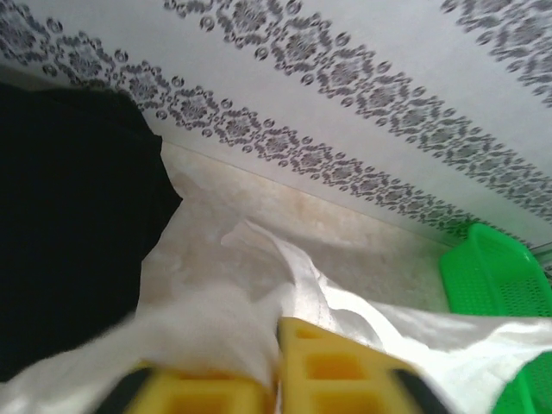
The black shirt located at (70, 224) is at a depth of 27.3 cm.
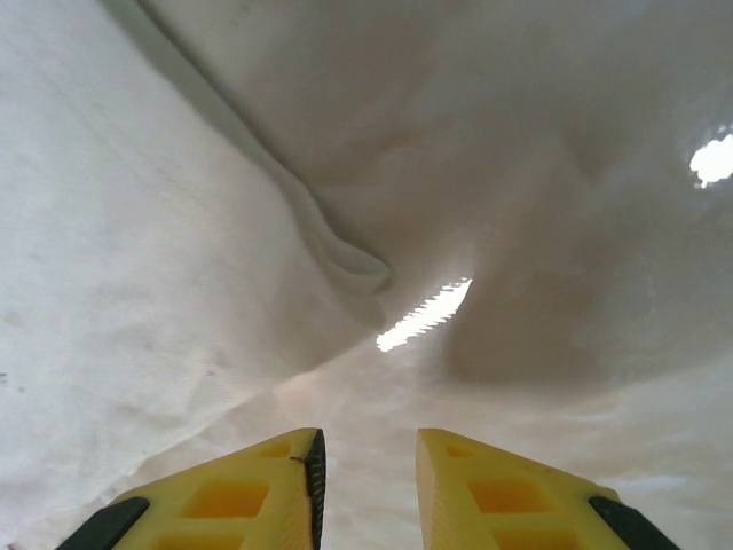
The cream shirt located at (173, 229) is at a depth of 9.7 cm.
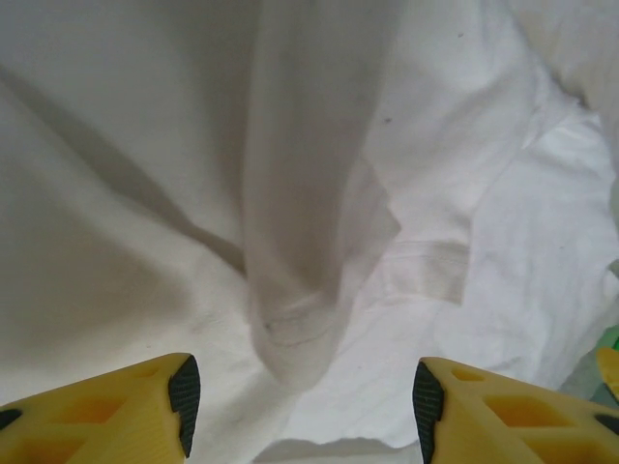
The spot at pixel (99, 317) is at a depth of 9.7 cm.
